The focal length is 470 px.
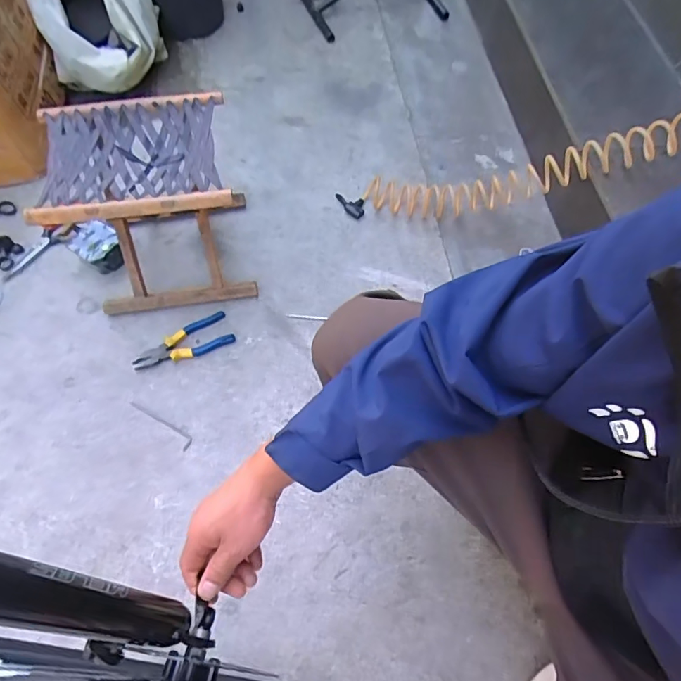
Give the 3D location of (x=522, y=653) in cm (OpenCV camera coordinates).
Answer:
(27.1, 46.5, 70.4)

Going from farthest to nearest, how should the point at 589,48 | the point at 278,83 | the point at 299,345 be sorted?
the point at 278,83 → the point at 589,48 → the point at 299,345

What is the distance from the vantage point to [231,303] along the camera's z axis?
948 millimetres

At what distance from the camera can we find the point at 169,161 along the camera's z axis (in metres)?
0.77

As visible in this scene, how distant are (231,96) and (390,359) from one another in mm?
1025

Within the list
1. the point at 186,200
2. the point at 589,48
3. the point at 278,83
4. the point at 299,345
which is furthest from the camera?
the point at 278,83

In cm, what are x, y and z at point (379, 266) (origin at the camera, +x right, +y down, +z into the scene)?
(8.2, -15.5, 99.4)

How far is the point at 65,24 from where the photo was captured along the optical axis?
3.450 ft

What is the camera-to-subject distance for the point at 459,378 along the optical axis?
1.143ft

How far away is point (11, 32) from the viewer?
3.196ft

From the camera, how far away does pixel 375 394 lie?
0.41 meters

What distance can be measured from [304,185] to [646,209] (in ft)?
3.00

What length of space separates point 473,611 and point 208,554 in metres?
0.46

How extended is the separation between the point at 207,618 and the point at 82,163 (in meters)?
0.69

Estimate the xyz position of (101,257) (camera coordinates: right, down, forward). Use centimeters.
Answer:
(-47.0, -16.3, 93.2)

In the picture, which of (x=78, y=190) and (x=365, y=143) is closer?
(x=78, y=190)

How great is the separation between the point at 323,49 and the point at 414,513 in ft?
3.74

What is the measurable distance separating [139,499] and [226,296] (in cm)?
40.0

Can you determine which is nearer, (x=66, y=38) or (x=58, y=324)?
(x=58, y=324)

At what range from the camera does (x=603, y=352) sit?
0.859 feet

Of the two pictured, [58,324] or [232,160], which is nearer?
[58,324]

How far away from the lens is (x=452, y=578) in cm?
74.8

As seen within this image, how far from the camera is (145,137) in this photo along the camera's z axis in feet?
2.58
